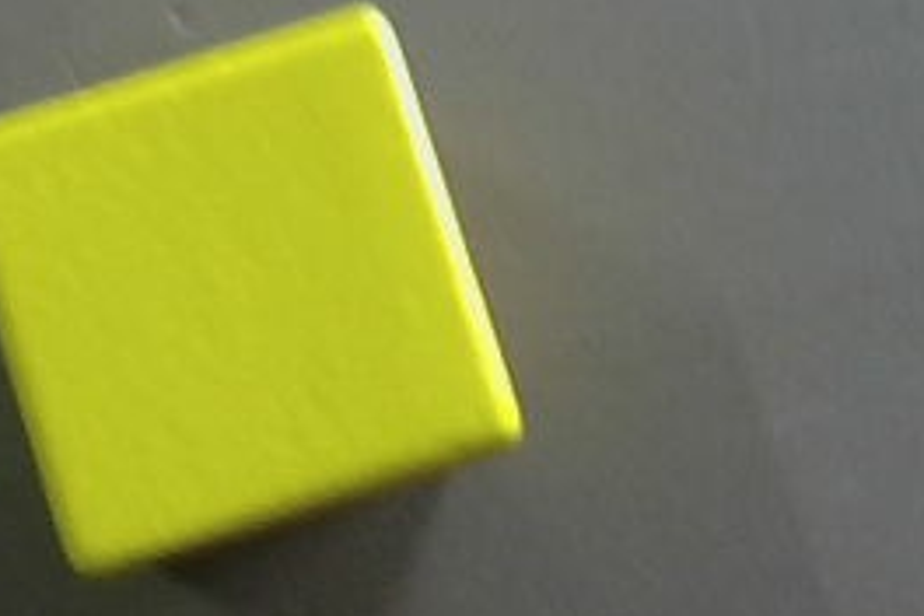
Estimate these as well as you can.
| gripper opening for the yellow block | 5 centimeters |
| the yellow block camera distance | 17 centimeters |
